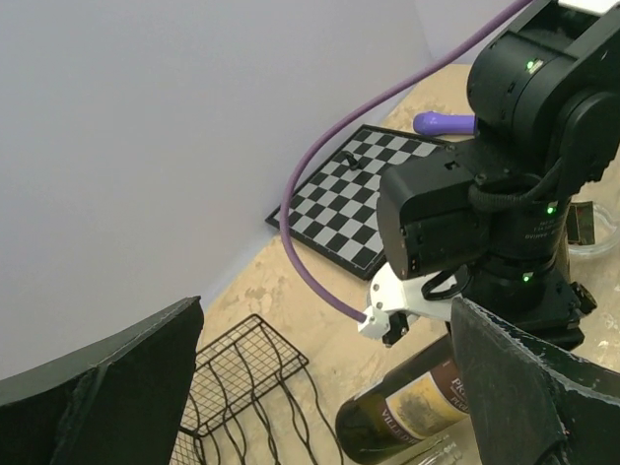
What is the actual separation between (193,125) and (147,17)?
6.86 inches

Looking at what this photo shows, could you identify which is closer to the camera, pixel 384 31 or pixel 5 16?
pixel 5 16

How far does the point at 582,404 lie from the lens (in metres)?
0.064

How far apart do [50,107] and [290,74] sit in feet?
1.341

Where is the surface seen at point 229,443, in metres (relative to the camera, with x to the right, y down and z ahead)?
(-0.113, 0.300, 0.607)

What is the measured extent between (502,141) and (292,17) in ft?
2.235

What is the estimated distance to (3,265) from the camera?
65.0 cm

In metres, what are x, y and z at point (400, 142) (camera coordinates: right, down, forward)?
(0.185, -0.183, 0.847)

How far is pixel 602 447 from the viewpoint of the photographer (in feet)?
0.192

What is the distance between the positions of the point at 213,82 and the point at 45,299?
445 millimetres

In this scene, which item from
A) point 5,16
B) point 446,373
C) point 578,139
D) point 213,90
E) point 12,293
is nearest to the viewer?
point 578,139

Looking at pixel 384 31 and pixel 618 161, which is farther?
pixel 384 31

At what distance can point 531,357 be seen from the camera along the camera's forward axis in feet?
0.281

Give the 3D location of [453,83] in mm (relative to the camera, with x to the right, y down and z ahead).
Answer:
(327, -339, 933)

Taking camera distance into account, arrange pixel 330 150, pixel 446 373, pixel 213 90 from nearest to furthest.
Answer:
pixel 446 373
pixel 213 90
pixel 330 150

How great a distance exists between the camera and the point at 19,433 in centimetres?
6.8

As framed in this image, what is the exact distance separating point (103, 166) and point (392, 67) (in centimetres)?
66.1

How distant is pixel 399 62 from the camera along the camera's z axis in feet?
3.262

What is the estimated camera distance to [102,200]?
2.306 ft

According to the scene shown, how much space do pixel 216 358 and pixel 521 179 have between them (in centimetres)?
62.0

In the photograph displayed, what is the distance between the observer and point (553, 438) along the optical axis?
0.073 m

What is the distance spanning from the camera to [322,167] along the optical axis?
0.918 metres

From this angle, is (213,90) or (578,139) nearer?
(578,139)
